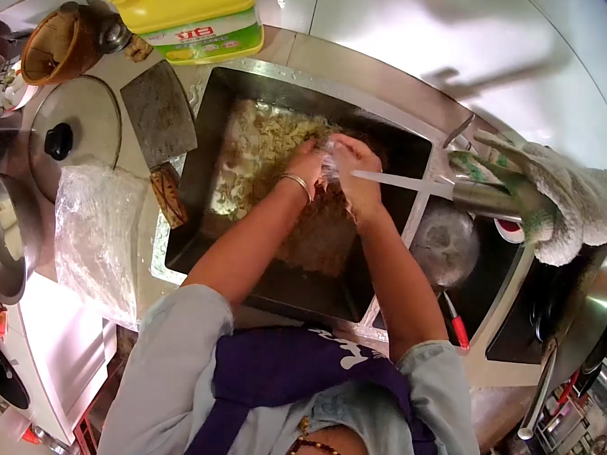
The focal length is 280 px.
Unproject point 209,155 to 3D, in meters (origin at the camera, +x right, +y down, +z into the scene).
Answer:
(-0.204, -0.164, 0.579)

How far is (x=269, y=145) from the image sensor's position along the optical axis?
1.879 ft

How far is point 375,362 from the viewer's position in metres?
0.27

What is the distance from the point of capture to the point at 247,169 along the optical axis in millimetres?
593

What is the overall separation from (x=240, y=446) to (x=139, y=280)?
0.41m

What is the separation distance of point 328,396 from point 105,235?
0.46m

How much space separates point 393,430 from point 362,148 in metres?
0.36

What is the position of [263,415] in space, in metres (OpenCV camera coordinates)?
(-0.026, 0.143, 0.176)

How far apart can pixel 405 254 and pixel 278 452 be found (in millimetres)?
295

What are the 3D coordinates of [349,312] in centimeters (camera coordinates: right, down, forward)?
(9.3, 16.5, 52.5)

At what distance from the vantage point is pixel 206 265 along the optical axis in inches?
12.38

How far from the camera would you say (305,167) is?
426 mm

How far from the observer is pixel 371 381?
0.839 feet

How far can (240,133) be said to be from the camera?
571mm

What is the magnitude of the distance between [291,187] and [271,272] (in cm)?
25.9

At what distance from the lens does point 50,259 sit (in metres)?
0.43

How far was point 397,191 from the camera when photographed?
465mm
